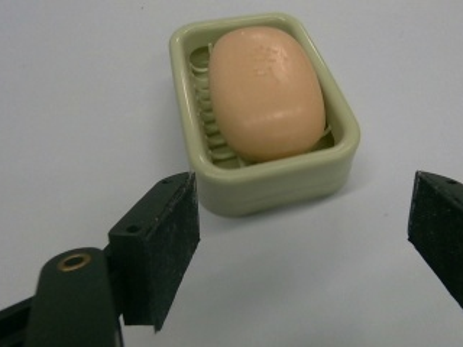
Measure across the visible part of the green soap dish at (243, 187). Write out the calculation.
Actual span ≈ 8.4 cm
Edge pixels: (183, 126), (342, 94)
Span in the image = √((342 - 183)² + (126 - 94)²) = 162 px
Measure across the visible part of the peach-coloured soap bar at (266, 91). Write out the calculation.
Actual span ≈ 5.4 cm
Edge pixels: (211, 103), (316, 82)
Span in the image = √((316 - 211)² + (103 - 82)²) = 107 px
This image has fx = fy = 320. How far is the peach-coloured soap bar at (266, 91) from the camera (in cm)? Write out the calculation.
Depth = focal length · actual span / span in the image = 320 · 5.4 / 107 = 16.1 cm
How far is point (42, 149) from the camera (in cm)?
18.2
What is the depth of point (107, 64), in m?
0.222
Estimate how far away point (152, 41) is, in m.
0.237
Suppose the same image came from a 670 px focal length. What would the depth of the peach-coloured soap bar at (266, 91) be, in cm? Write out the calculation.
Depth = focal length · actual span / span in the image = 670 · 5.4 / 107 = 33.8 cm
